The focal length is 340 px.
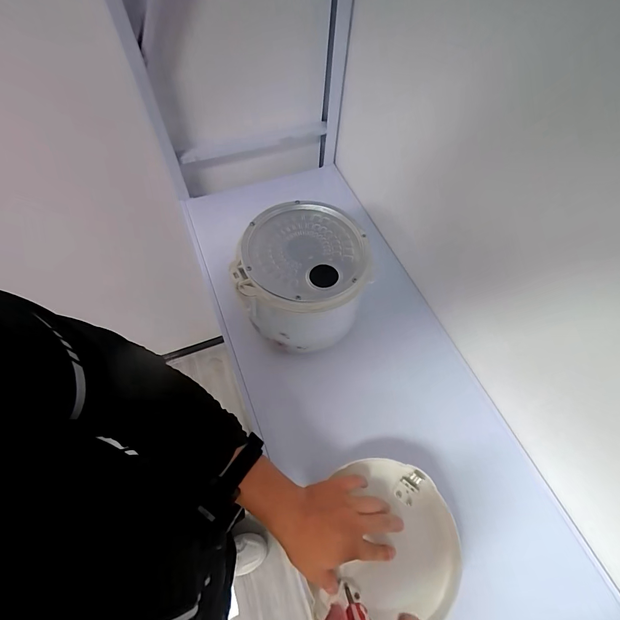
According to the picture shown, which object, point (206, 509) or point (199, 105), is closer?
point (206, 509)

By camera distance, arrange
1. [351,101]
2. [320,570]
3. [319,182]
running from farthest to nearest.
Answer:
1. [319,182]
2. [351,101]
3. [320,570]

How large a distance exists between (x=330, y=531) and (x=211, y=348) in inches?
55.15

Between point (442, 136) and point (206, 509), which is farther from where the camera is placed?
point (442, 136)

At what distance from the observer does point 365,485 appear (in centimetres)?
47.7

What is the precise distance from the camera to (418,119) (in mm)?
813

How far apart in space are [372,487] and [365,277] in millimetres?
308

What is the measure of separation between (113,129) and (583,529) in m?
1.179

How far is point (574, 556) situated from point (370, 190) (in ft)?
2.971

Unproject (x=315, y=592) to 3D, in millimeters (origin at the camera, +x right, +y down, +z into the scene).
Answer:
(7, 362, 432)

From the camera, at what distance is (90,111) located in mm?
762

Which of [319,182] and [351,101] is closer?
[351,101]

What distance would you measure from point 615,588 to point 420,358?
41.2cm

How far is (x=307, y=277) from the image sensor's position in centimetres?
49.4

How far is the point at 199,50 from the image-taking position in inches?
21.73

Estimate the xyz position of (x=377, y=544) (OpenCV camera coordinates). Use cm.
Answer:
(9.1, 31.6, 45.4)

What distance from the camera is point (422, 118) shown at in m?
0.804

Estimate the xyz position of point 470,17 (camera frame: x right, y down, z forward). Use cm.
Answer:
(26.6, -48.3, 55.8)

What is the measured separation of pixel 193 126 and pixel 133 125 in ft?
0.536

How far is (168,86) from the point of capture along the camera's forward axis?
0.759m

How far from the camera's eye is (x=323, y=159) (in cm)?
90.8

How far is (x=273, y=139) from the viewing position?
85.5 centimetres

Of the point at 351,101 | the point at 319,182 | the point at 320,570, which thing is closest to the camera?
the point at 320,570
